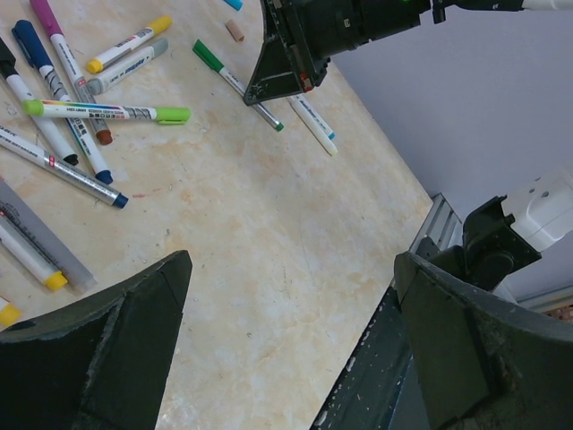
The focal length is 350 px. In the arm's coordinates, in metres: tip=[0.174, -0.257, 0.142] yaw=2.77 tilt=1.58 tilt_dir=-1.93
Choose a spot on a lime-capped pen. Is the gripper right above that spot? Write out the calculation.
Lime-capped pen: pixel (40, 107)
Where the gripper would land: (169, 347)
Offset right in the picture ≈ -0.130 m
Offset up in the picture ≈ 0.113 m
Picture right, in the arm's axes = (cos(yaw), sin(yaw)) = (cos(2.77), sin(2.77)) = (-0.932, 0.363)
Picture up, in the arm's axes = (-sin(yaw), cos(yaw)) = (-0.363, -0.932)
Move = offset right × picture right + offset up × picture up = -0.130 × (-0.932, 0.363) + 0.113 × (-0.363, -0.932) = (0.080, -0.153) m
Target = tip + move = (0.174, -0.257) + (0.080, -0.153) = (0.254, -0.410) m
Length of the move = √(0.080² + (-0.153)²) = 0.173 m
Lined up (within 0.02 m)? 0.173 ≥ 0.02, so no
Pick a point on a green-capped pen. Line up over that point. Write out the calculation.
Green-capped pen: pixel (201, 51)
Where the gripper would land: (169, 347)
Offset right in the picture ≈ -0.052 m (measured parallel to the ground, though from here the point appears right of the landing spot)
Offset up in the picture ≈ 0.322 m
Picture right, in the arm's axes = (cos(yaw), sin(yaw)) = (cos(2.77), sin(2.77)) = (-0.932, 0.363)
Picture up, in the arm's axes = (-sin(yaw), cos(yaw)) = (-0.363, -0.932)
Move = offset right × picture right + offset up × picture up = -0.052 × (-0.932, 0.363) + 0.322 × (-0.363, -0.932) = (-0.068, -0.319) m
Target = tip + move = (0.174, -0.257) + (-0.068, -0.319) = (0.106, -0.576) m
Length of the move = √((-0.068)² + (-0.319)²) = 0.326 m
Lined up to begin with (within 0.02 m)? 0.326 ≥ 0.02, so no
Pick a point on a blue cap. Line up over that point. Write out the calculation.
Blue cap: pixel (122, 201)
Where the gripper would land: (169, 347)
Offset right in the picture ≈ -0.063 m
Offset up in the picture ≈ 0.084 m
Picture right, in the arm's axes = (cos(yaw), sin(yaw)) = (cos(2.77), sin(2.77)) = (-0.932, 0.363)
Picture up, in the arm's axes = (-sin(yaw), cos(yaw)) = (-0.363, -0.932)
Move = offset right × picture right + offset up × picture up = -0.063 × (-0.932, 0.363) + 0.084 × (-0.363, -0.932) = (0.028, -0.101) m
Target = tip + move = (0.174, -0.257) + (0.028, -0.101) = (0.202, -0.358) m
Length of the move = √(0.028² + (-0.101)²) = 0.105 m
Lined up to begin with (within 0.02 m)? 0.105 ≥ 0.02, so no
